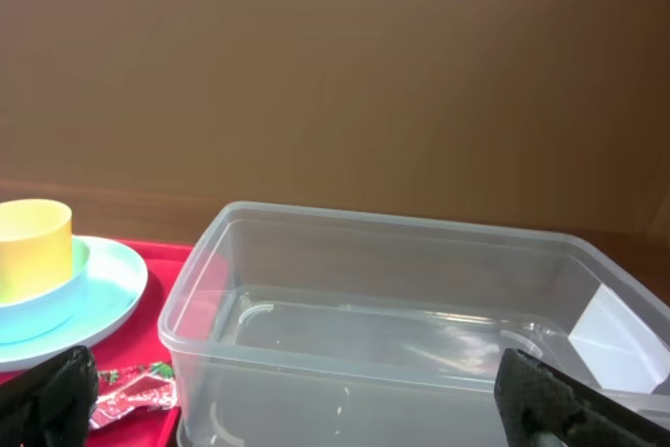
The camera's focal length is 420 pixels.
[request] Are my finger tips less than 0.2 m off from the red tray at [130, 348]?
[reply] no
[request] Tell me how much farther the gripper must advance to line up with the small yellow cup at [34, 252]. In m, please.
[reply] 0.205 m.
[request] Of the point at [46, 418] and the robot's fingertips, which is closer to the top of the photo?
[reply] The robot's fingertips are closer to the top edge than the point at [46, 418].
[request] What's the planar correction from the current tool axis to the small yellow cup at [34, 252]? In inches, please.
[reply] Move 8.0 in left and 3.5 in down.
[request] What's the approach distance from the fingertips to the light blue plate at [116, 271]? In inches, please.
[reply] 11.2 in more.
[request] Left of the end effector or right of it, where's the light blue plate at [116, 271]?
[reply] Left!
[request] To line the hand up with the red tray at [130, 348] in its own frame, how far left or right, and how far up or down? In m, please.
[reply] The in-plane displacement from the gripper axis to the red tray at [130, 348] amounts to 0.136 m left and 0.167 m down.
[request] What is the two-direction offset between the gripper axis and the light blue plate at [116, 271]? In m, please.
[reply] It's 0.184 m left and 0.155 m down in the gripper's frame.
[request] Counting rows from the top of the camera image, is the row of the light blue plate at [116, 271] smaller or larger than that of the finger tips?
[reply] The row number is smaller for the light blue plate at [116, 271].
